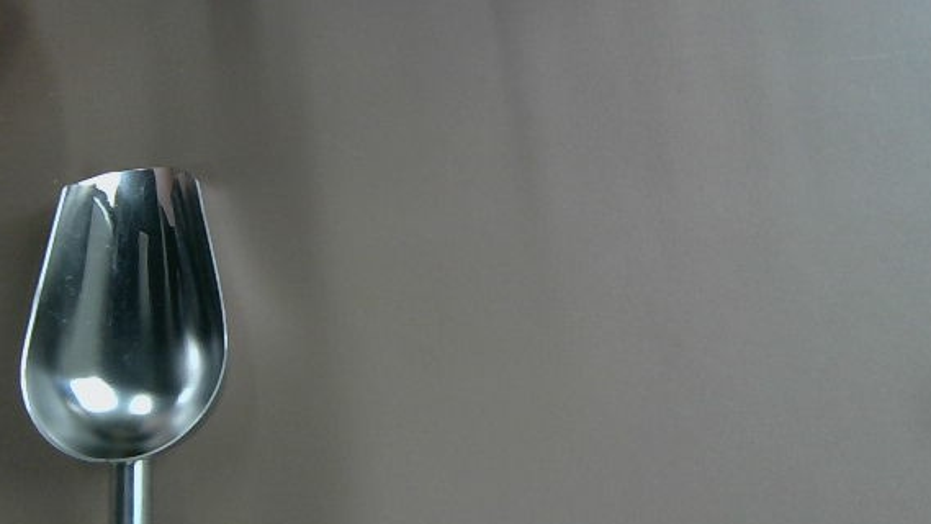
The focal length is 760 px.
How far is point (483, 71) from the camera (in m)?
0.41
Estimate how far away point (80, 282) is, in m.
0.38
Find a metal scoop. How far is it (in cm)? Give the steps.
Position in the image: (123, 334)
Edges: (18, 371), (207, 412)
Apparent size = √((207 − 18)² + (412 − 371)²) = 193 px
Physical size ≈ 9.2 cm
Distance = focal length × physical size ÷ apparent size = 760 × 9.2 ÷ 193 = 36.2 cm
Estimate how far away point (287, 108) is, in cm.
40.9
